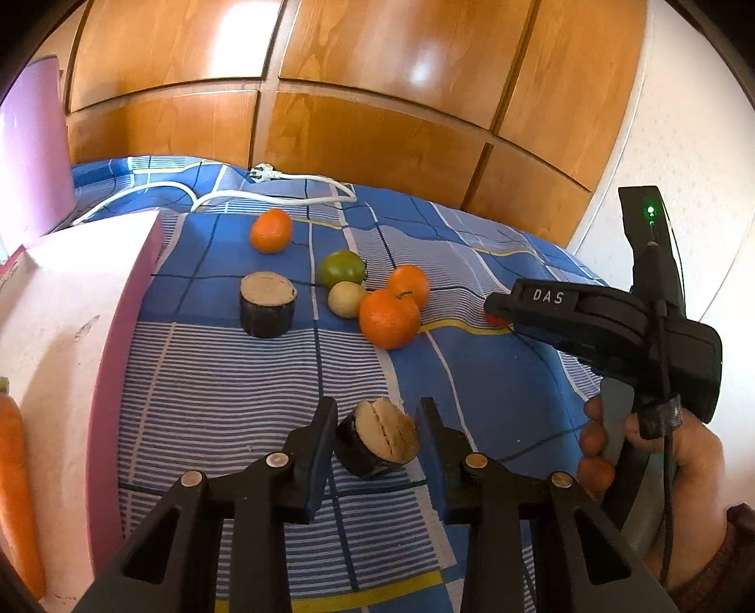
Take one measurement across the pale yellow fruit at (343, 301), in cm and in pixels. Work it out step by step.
Physical size ≈ 2.4 cm
Endpoints: (338, 315), (352, 282)
Size in the image = √((352 - 338)² + (315 - 282)²) = 36 px
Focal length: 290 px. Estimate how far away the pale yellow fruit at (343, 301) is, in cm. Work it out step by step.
Distance = focal length · physical size / size in the image = 290 · 2.4 / 36 = 19.3 cm
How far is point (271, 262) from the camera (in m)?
0.226
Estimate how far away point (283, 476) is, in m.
0.070
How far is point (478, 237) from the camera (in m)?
0.404
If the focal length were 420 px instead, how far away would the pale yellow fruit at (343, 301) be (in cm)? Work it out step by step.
Distance = focal length · physical size / size in the image = 420 · 2.4 / 36 = 28.0 cm
